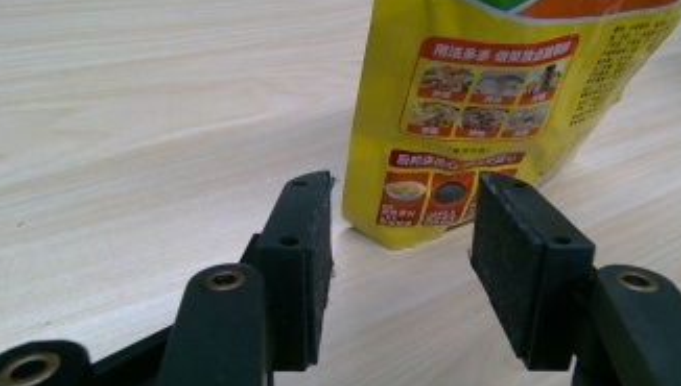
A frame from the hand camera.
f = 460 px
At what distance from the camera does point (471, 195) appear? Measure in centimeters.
17.4
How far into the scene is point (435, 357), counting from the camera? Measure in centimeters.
16.2
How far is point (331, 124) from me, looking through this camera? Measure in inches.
9.3
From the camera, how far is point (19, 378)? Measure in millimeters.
59
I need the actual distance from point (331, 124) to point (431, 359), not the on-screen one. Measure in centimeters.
12.8
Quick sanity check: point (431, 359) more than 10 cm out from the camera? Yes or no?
Yes.
